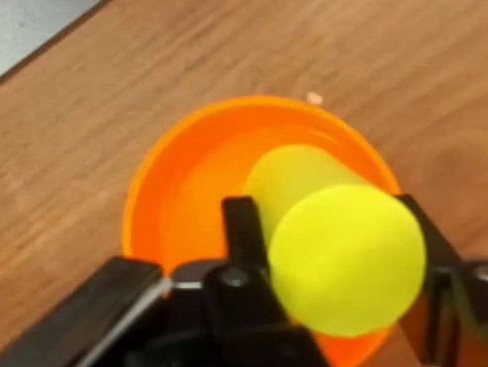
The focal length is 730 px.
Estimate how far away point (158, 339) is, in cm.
11.7
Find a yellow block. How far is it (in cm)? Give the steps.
Position in the image: (344, 240)
Endpoints: (269, 255), (413, 215)
Apparent size = sqrt((413 - 269)^2 + (255 - 215)^2) = 149 px
Real size: about 2.8 cm
Distance = focal length * real size / apparent size = 730 * 2.8 / 149 = 13.7 cm
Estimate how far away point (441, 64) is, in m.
0.250
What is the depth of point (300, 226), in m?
0.137
